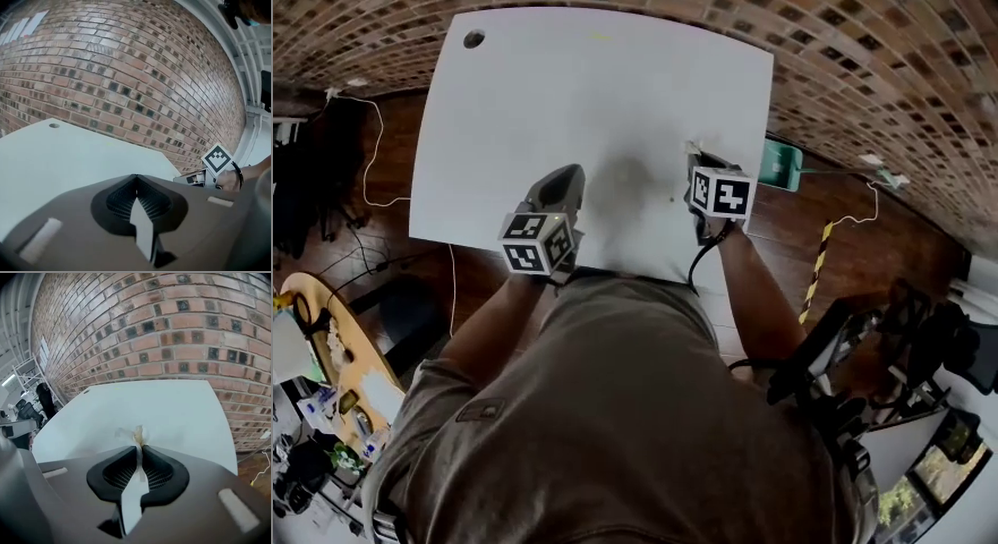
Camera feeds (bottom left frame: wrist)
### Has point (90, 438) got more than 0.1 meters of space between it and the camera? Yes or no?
Yes.

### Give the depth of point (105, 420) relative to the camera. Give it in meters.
0.241 meters.

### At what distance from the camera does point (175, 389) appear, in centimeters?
26.5 centimeters.

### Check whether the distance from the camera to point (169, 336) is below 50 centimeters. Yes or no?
Yes.

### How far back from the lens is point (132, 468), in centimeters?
9.5 centimeters.

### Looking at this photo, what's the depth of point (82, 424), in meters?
0.257 meters.

